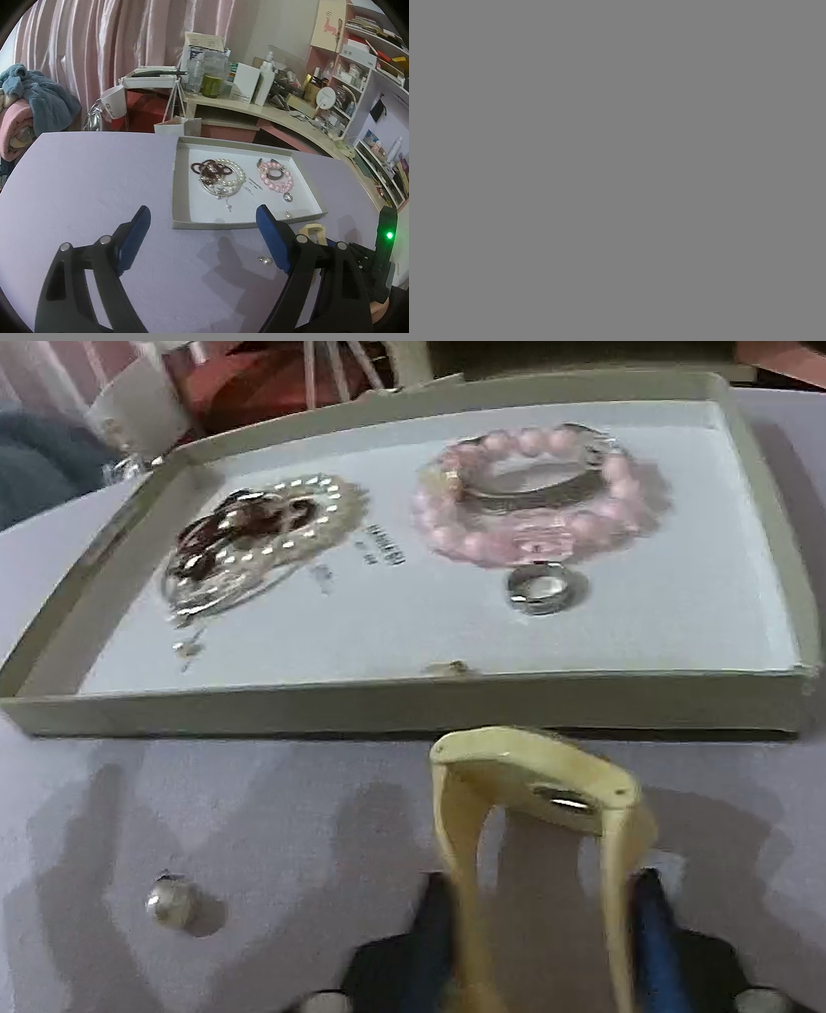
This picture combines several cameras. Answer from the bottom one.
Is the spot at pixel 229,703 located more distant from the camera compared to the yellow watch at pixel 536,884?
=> yes
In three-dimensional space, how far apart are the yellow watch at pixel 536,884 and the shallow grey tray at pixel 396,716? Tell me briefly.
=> Just about 5.7 cm.
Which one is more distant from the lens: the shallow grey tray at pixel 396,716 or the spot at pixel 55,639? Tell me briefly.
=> The more distant is the spot at pixel 55,639.
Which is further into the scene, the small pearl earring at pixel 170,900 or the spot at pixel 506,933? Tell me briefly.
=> The small pearl earring at pixel 170,900 is more distant.
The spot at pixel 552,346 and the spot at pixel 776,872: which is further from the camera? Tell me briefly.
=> I think the spot at pixel 552,346.
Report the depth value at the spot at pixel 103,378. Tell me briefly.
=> Close to 94.9 cm.
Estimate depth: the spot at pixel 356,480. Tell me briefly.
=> The depth is 28.5 cm.
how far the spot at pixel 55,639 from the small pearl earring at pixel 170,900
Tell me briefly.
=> Roughly 16.3 cm.
